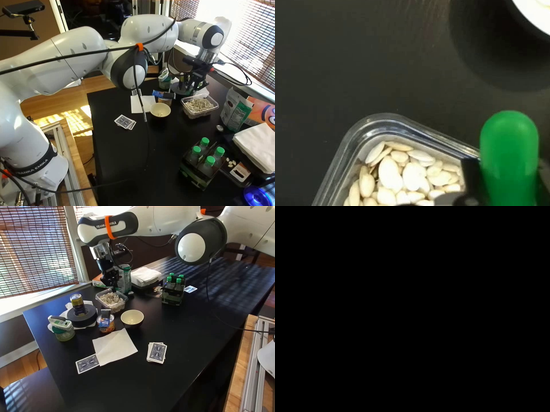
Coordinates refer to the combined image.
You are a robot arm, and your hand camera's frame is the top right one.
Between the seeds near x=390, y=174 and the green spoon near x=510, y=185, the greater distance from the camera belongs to the seeds.
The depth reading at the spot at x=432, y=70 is 12.4 inches.
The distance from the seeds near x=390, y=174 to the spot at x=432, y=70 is 3.6 inches.
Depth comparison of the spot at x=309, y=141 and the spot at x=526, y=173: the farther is the spot at x=309, y=141.
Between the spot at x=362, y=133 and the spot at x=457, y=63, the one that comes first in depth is the spot at x=362, y=133.
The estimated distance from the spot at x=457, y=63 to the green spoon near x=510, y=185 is 7.1 inches.
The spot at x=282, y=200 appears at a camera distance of 12.2 inches.
